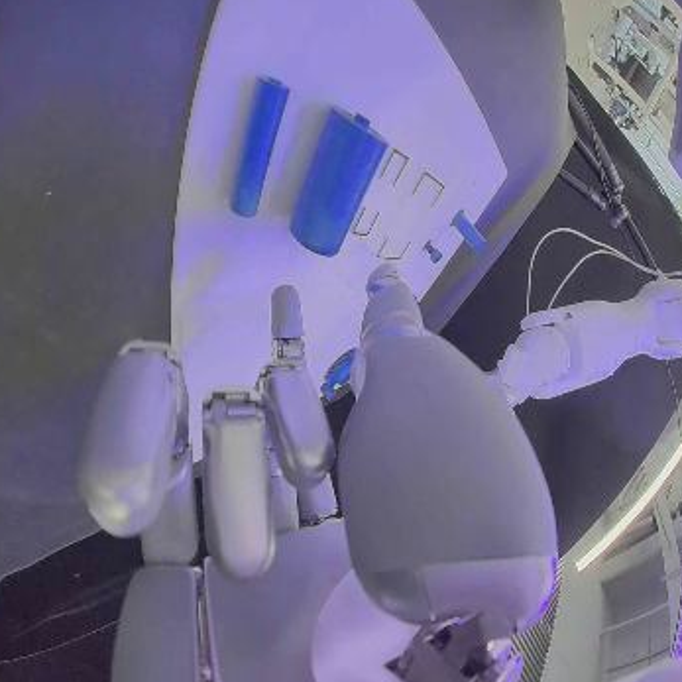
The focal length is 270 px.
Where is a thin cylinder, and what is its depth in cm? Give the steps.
Position in the image: (256, 144)
Endpoints: (238, 215), (274, 82)
Size in the image = √((274 - 238)² + (215 - 82)²) = 138 px
Real size ≈ 5.0 cm
Depth = focal length · real size / size in the image = 270 · 5.0 / 138 = 9.8 cm
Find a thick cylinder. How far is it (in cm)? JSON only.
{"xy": [335, 181], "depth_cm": 12.3}
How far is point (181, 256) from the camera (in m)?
0.120
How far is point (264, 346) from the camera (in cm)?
23.6
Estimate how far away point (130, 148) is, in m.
0.071
